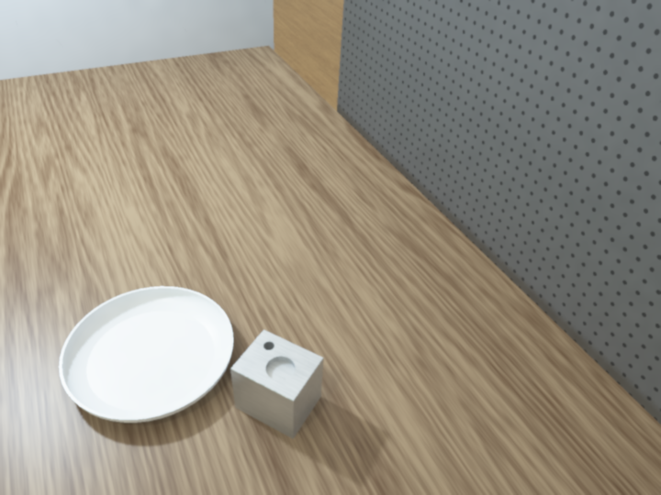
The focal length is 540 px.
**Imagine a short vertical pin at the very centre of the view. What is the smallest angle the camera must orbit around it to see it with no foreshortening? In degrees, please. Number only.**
41

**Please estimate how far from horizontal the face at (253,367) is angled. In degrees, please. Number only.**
0

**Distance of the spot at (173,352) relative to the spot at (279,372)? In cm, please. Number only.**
13.5

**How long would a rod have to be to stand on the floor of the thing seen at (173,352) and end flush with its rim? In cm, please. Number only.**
1.8

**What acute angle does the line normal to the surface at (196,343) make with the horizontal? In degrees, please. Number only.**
90

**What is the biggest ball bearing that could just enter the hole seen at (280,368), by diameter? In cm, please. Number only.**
2.6

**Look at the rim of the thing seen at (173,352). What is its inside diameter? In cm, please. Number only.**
15.8

